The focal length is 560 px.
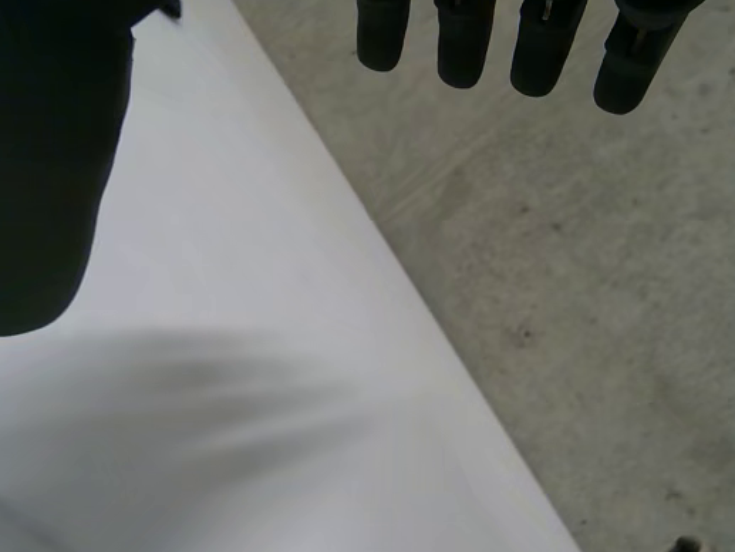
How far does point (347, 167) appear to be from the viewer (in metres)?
0.720

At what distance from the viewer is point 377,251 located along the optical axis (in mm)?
631

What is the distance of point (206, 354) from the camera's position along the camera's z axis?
0.913 feet

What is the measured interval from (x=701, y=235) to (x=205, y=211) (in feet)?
1.500

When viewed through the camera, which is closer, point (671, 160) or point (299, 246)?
point (299, 246)

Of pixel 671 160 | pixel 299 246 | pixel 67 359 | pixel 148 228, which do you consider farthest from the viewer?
pixel 671 160

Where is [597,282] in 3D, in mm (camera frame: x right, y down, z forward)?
(235, 7, 574)

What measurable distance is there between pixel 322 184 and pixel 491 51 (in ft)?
0.812

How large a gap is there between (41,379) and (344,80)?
0.616 metres

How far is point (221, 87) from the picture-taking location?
1.765ft

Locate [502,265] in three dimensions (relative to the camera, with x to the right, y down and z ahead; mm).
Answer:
(148, -12, 620)

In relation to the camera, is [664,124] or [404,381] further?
[664,124]

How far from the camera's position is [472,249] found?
0.636 metres

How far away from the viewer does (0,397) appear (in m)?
0.183

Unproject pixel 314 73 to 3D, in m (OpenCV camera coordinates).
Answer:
(-0.071, -0.273, 0.757)

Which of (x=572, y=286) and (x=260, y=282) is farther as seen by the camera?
(x=572, y=286)

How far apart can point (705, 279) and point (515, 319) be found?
7.21 inches

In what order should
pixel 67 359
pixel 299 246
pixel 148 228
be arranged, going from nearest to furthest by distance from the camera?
1. pixel 67 359
2. pixel 148 228
3. pixel 299 246

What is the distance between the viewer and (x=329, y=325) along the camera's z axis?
1.339ft

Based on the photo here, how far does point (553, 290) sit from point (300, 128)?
35.3cm

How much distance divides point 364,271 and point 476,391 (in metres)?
0.190

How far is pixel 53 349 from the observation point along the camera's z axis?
0.210 m

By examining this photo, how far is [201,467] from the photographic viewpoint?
0.758 ft
